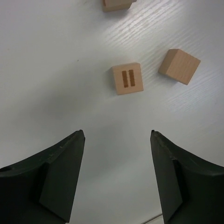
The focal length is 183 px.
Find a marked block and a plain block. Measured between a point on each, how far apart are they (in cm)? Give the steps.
Marked block: at (127, 78), depth ≈ 19.5 cm
Plain block: at (179, 66), depth ≈ 19.5 cm
Offset in the image plane ≈ 5.7 cm
Depth offset = 19.5 - 19.5 = 0.0 cm
Total distance = sqrt(offset in the image plane^2 + depth offset^2) = sqrt(5.7^2 + 0.0^2) = 5.7 cm
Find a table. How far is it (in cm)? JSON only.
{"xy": [29, 65], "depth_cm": 21.1}
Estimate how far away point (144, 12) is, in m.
0.20
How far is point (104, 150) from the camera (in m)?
0.25
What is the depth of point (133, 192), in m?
0.28
